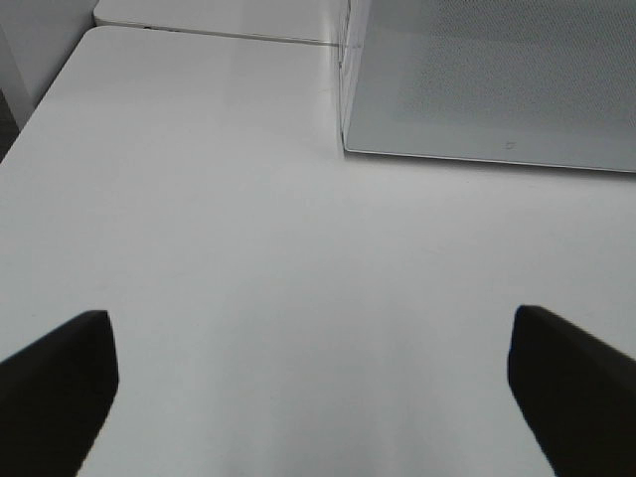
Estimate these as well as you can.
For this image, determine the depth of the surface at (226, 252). 44.5 centimetres
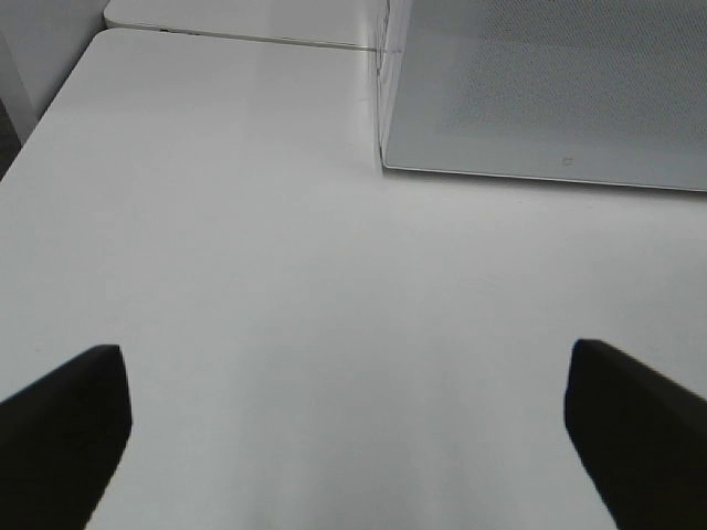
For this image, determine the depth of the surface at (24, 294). 42.2 centimetres
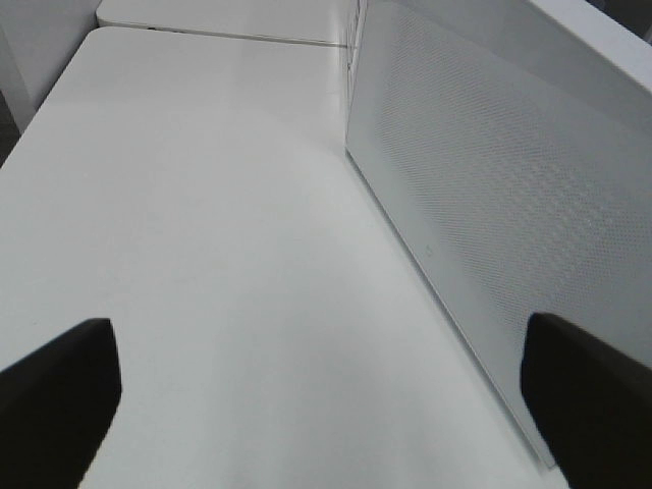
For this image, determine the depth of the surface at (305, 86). 64.3 centimetres
